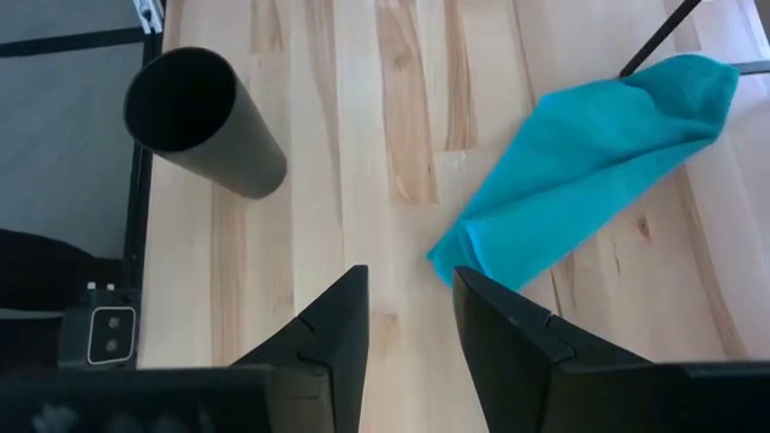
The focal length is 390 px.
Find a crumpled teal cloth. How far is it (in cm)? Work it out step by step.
Location: (591, 162)
Edges: (434, 268), (708, 58)
Apparent size = √((708 - 434)² + (268 - 58)²) = 345 px
Physical size ≈ 30.1 cm
Distance = focal length · physical size / apparent size = 390 · 30.1 / 345 = 34.0 cm
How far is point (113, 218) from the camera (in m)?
1.28
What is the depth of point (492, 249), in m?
0.32
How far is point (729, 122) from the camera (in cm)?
35.2
